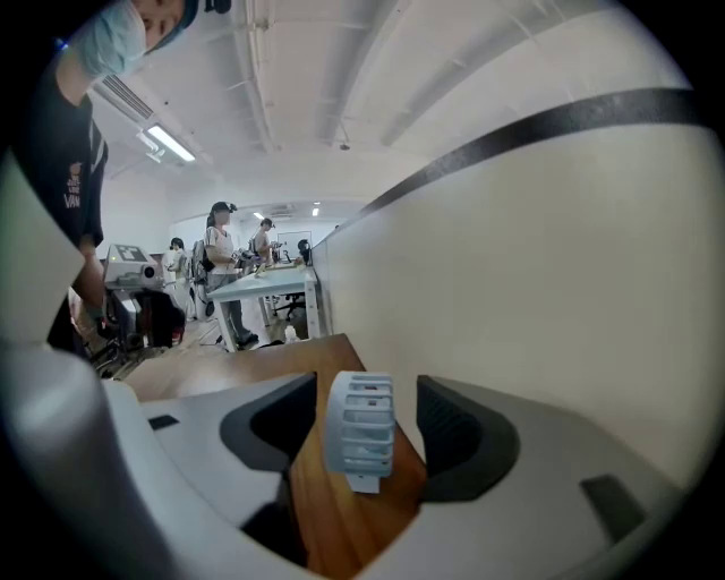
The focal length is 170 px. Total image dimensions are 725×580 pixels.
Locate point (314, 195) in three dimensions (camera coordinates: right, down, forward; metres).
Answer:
(-1.236, -2.356, 3.798)

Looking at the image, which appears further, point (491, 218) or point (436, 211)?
point (436, 211)

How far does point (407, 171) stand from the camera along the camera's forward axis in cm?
391.0

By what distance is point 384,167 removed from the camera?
380.9cm

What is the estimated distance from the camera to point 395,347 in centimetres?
18.2

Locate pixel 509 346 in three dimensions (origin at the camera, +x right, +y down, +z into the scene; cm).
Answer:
(7.0, 2.7, 6.6)

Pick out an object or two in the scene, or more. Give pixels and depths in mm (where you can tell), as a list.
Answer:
- cream wall (545, 284)
- small white slatted plastic fan (360, 437): 72 mm

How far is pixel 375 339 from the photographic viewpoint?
0.239 metres

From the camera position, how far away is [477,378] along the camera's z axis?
84 millimetres

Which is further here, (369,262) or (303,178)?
(303,178)

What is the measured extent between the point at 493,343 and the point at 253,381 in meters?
0.354

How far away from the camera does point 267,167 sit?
10.668ft

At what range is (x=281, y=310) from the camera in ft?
9.189

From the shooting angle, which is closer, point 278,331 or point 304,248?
point 278,331

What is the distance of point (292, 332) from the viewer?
0.644 m

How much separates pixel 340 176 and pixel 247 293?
397.1cm

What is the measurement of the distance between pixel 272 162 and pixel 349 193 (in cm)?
206.4

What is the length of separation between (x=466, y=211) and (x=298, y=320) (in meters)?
2.551
